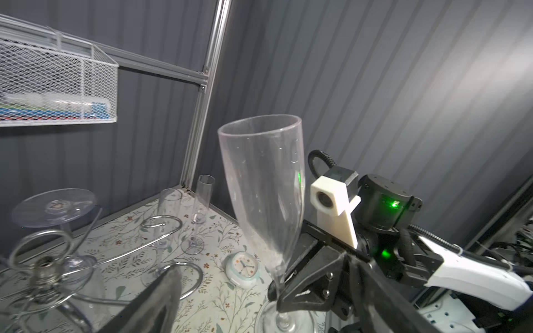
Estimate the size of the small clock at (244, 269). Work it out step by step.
Real size ≈ 11.4 cm
Opposite edges: (224, 261), (259, 276)
Apparent size = √((259 − 224)² + (276 − 261)²) = 38 px
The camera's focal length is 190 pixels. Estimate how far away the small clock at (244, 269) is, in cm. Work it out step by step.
Depth = focal length × real size ÷ apparent size = 190 × 11.4 ÷ 38 = 57.0 cm
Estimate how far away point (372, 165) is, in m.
0.602
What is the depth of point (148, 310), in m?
0.068
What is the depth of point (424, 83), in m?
0.508
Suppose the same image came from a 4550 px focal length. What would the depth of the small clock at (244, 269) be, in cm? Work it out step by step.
Depth = focal length × real size ÷ apparent size = 4550 × 11.4 ÷ 38 = 1365.0 cm
